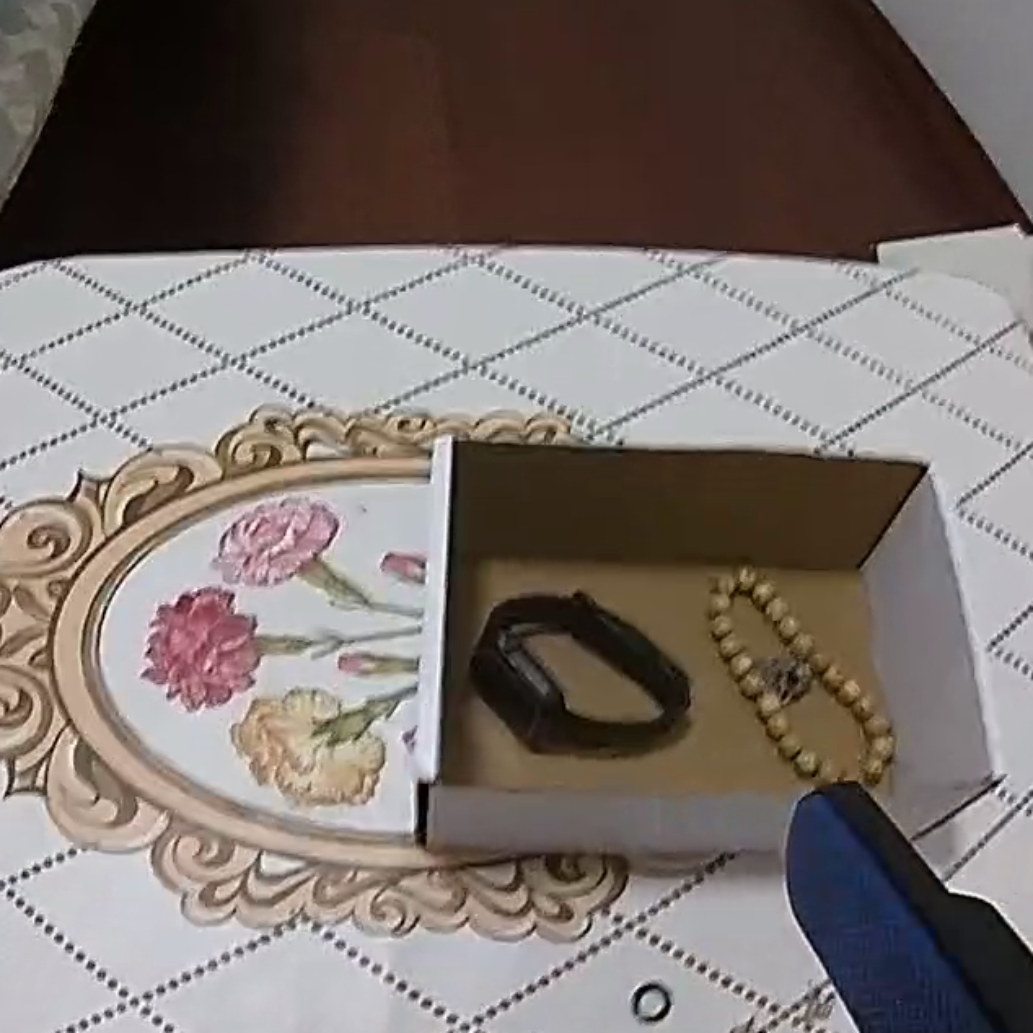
[request] In the picture, is the black wristband further left or further right than the cardboard box at [854, 540]?
(A) right (B) left
[reply] (B)
[request] Would the black wristband be narrow enough to fit between fingers spread 10 centimetres apart?
(A) Yes (B) No
[reply] (A)
